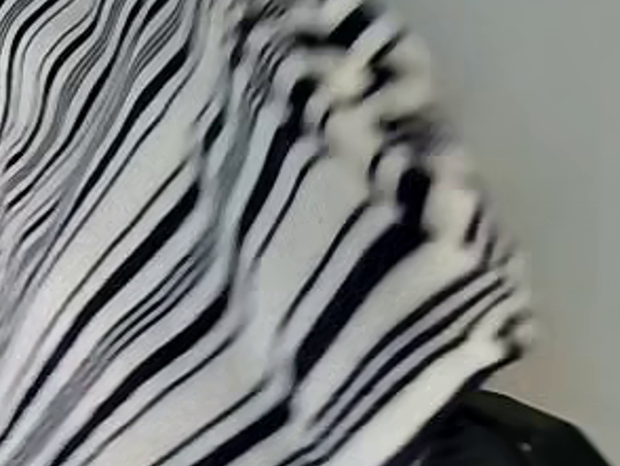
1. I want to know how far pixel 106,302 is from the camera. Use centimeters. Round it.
14cm
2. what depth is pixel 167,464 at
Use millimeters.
111mm
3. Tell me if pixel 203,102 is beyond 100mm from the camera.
yes
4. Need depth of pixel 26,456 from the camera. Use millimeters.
143mm
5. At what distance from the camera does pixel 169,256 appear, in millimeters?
134mm
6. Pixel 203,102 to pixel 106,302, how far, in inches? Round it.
2in
